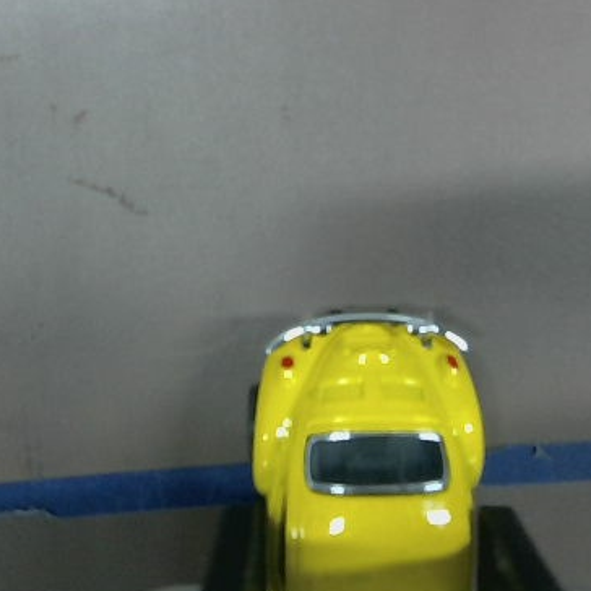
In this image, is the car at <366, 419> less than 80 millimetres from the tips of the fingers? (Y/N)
Y
